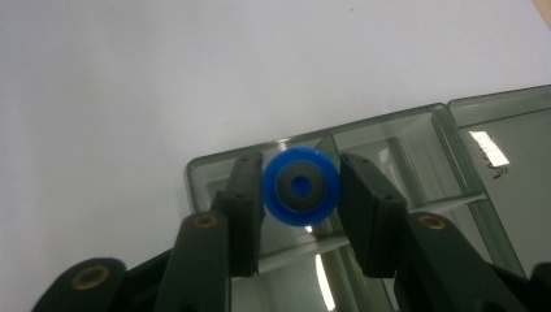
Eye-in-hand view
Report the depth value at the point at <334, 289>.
14.9 centimetres
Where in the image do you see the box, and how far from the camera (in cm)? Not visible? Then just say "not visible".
<416, 139>, 17.4 centimetres
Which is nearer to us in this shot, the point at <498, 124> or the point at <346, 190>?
the point at <346, 190>
